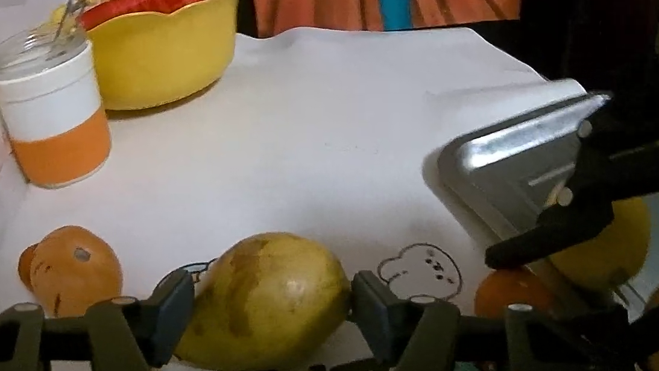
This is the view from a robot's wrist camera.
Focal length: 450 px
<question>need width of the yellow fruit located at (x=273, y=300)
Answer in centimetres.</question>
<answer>4.9 cm</answer>
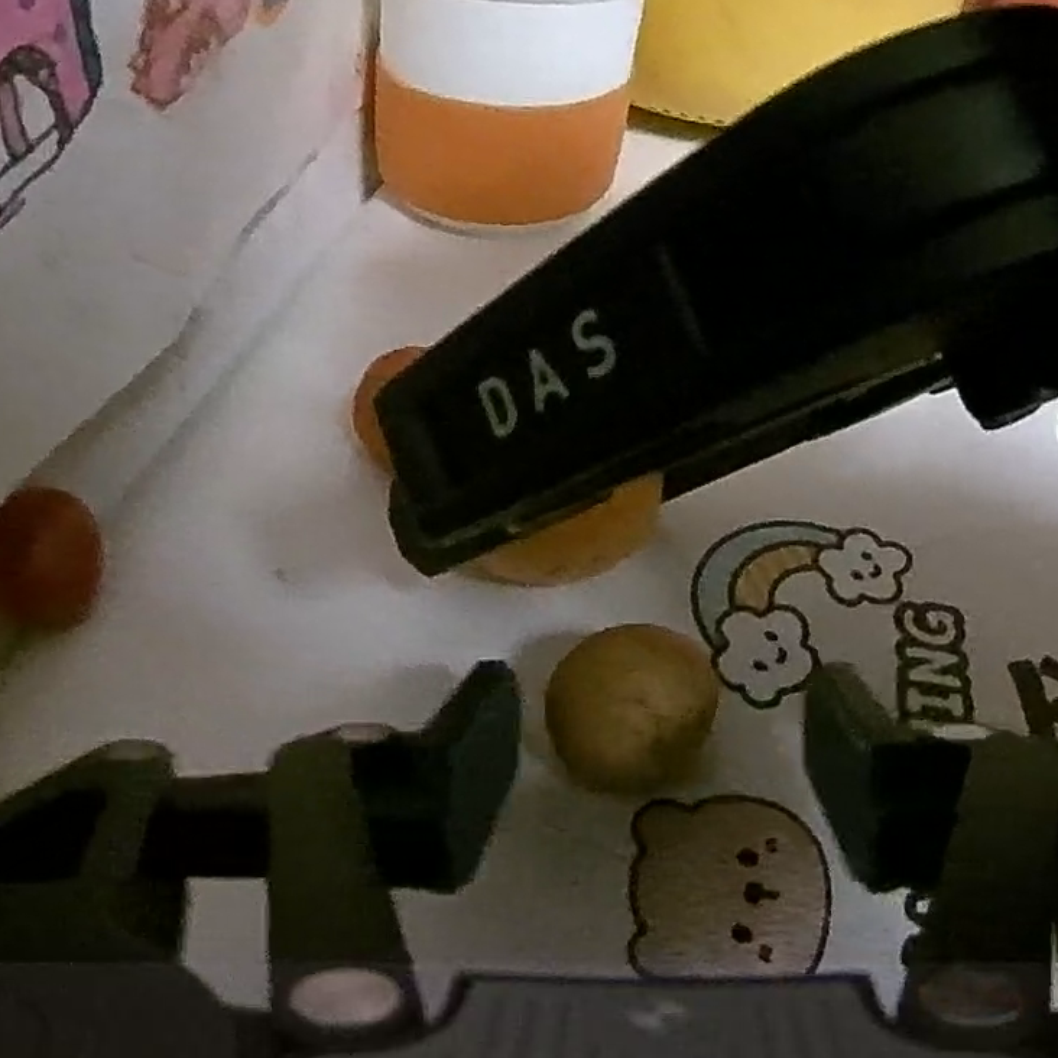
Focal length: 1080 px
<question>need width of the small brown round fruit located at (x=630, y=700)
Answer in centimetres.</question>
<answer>2.7 cm</answer>
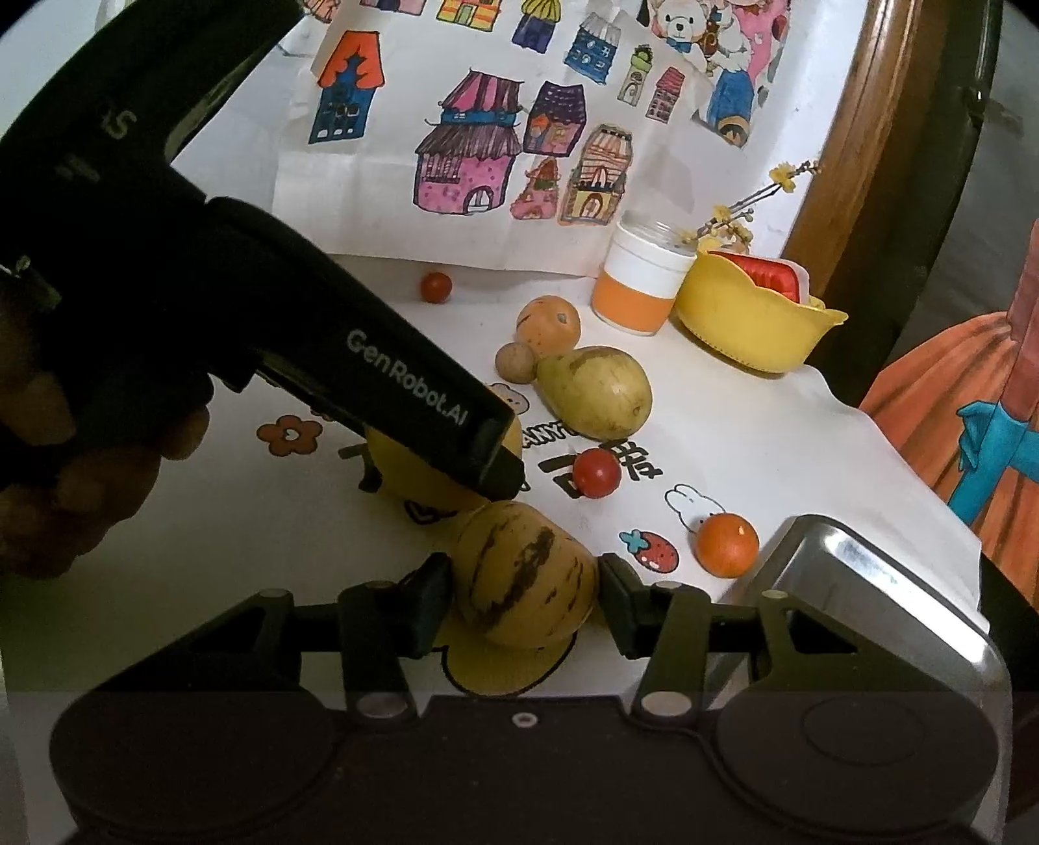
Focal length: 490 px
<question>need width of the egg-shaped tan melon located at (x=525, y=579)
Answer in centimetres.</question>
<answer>4.2 cm</answer>
